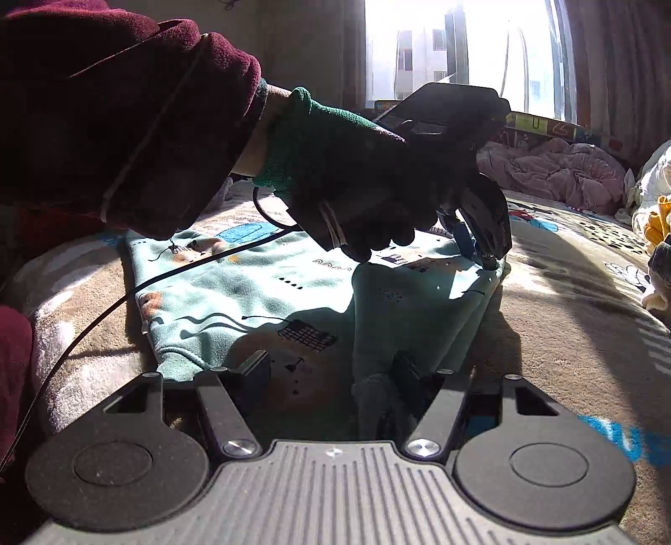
Prompt: Find the distance between point (511, 191) and the camera. [mm] Reply in plain English.
Response: Its depth is about 1103 millimetres.

Prompt: Find the distance between point (435, 44) and the camera. [mm] Reply in plain English.
Response: Its depth is about 1413 millimetres.

Prompt: Find the distance between point (301, 54) and the camera. [mm] Reply in plain English.
Response: Its depth is about 1818 millimetres.

